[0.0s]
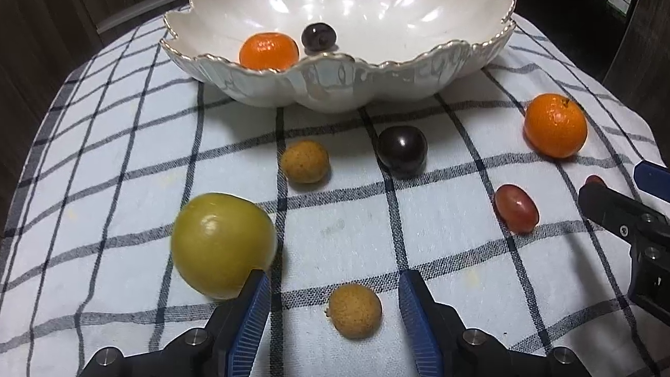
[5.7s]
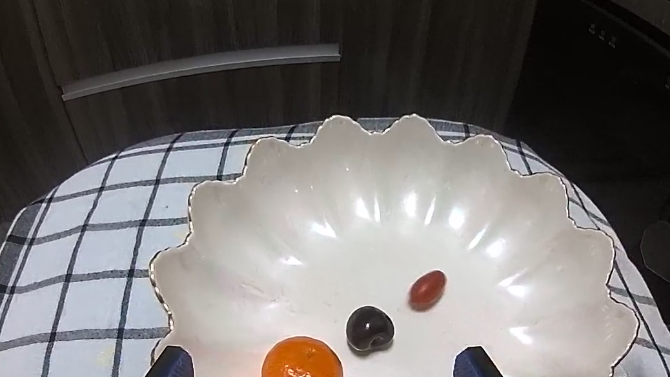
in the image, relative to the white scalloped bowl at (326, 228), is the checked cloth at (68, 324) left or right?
left
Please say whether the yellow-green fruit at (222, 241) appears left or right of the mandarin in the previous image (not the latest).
left
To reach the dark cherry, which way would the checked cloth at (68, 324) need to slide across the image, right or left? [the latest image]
right
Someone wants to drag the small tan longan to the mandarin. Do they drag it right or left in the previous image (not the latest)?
right
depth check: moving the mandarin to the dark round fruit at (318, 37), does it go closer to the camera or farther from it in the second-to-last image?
farther
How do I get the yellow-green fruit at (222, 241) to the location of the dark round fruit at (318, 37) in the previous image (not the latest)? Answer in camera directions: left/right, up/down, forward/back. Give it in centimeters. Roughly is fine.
right: 3, up: 14, forward: 12
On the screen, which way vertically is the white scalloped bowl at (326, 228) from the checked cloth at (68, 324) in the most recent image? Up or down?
up
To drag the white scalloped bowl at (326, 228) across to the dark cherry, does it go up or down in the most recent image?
down
